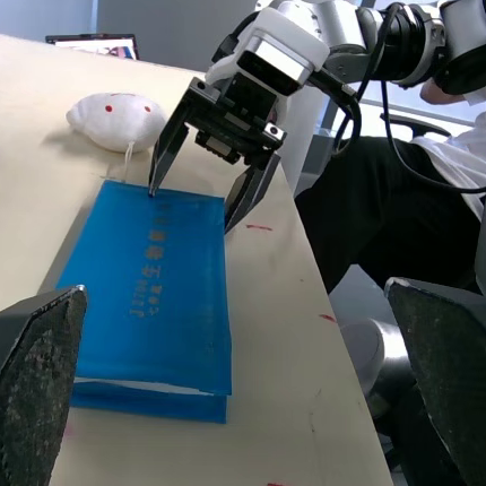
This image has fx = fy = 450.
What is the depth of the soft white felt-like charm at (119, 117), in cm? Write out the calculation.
True size ≈ 5.6 cm
Opposite edges: (98, 144), (137, 95)
Apparent size = √((137 - 98)² + (144 - 95)²) = 63 px
Depth = focal length · true size / apparent size = 450 · 5.6 / 63 = 40.0 cm
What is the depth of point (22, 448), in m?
0.07
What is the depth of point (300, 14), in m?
0.28
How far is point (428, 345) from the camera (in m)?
0.08
